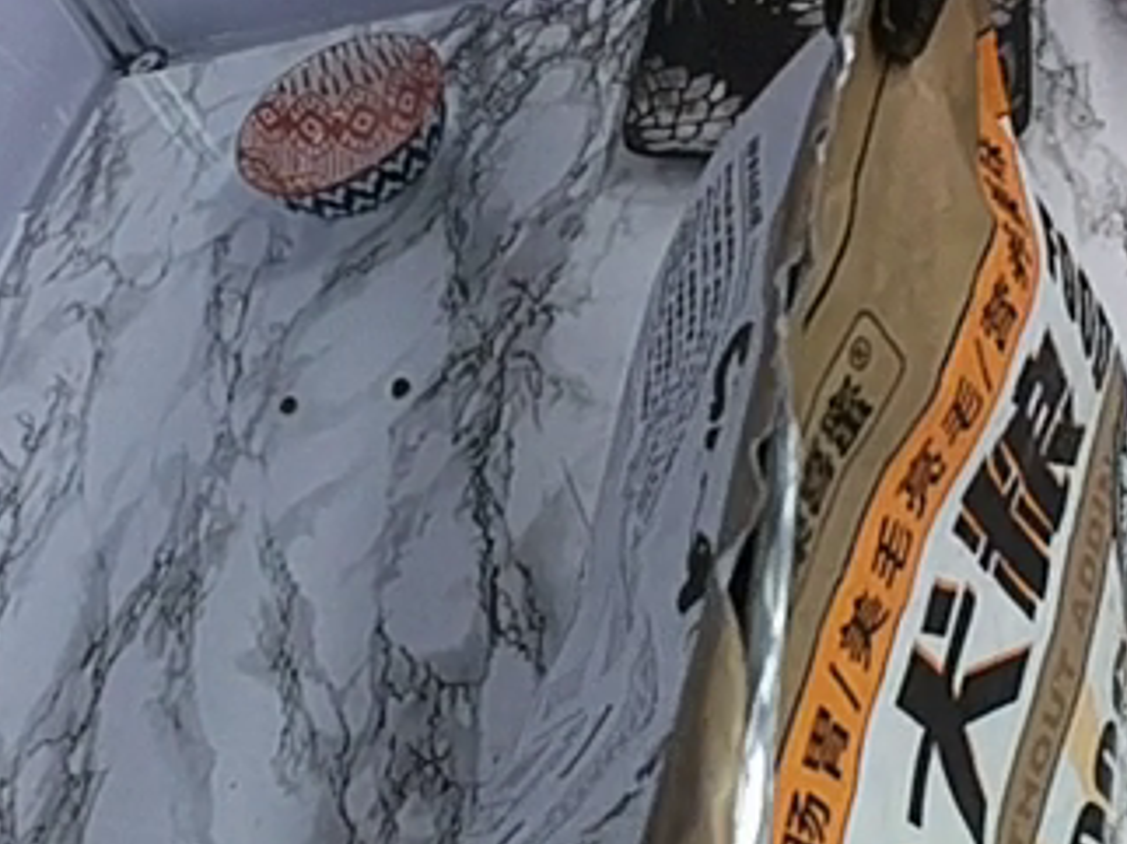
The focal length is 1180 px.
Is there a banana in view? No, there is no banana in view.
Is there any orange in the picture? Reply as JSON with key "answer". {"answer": "yes"}
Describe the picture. A brown, orange and white package with Chinese characters stands in front of a white marble-patterned surface holding a red-patterned bowl and a black item with a pale pattern.
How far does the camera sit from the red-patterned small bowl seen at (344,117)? 0.631 meters.
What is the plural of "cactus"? Cacti or cactuses
